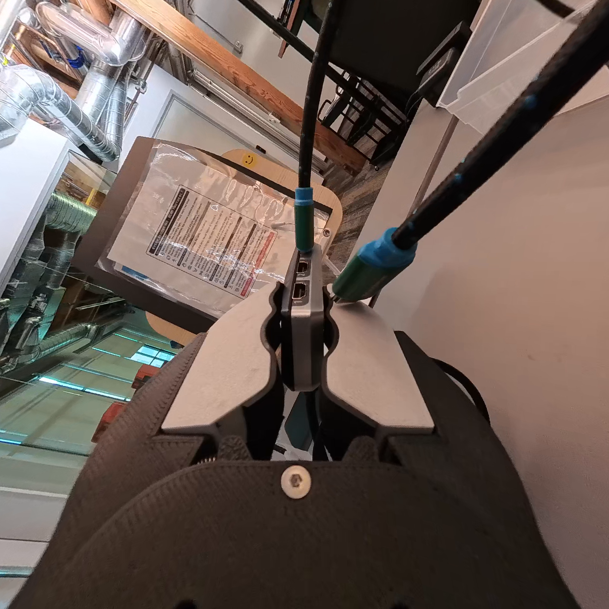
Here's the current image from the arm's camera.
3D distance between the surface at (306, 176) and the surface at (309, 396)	0.111 metres
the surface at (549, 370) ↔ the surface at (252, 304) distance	0.254 metres
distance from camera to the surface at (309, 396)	0.135 metres
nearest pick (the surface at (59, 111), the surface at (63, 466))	the surface at (59, 111)
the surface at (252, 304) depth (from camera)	0.109 metres
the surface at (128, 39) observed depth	2.315 metres
